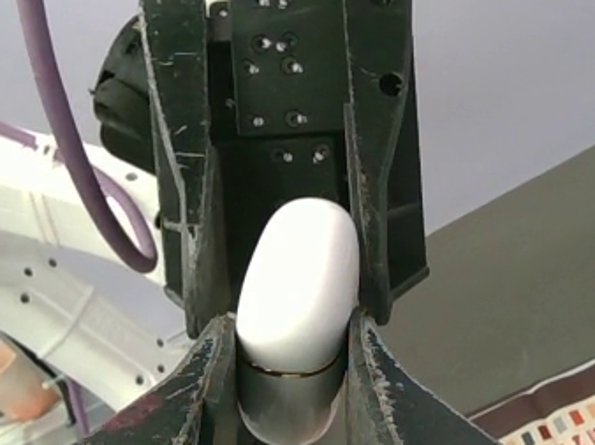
Which object, the case at (300, 294) or the surface at (266, 134), has more distance to the camera? surface at (266, 134)
Identify whichever of the surface at (439, 264) and the surface at (11, 245) lies farther from the camera. surface at (439, 264)
What's the 3D distance the surface at (298, 138) to the surface at (439, 264) (mm)? 544
Where along the depth axis is the surface at (171, 116), counting from the camera (mm)? 208
For this image, is the surface at (331, 53) less than 100mm away from the camera? Return a boolean. false
Let me know the depth of the surface at (298, 138). (in mm) 236
What depth would a depth sensor at the camera report for the surface at (134, 125) (mm)? 320
